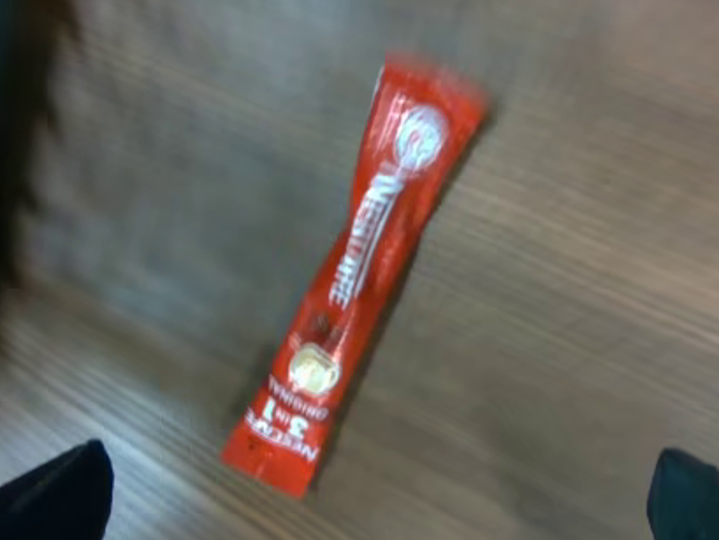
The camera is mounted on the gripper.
Say the depth of the sachet at (357, 277).
0.184 meters
distance from camera to the spot at (709, 268)?
0.159 meters
how far away is the sachet at (357, 277) from the spot at (329, 384)
0.040 meters
Depth to the spot at (329, 384), please.
0.196 meters
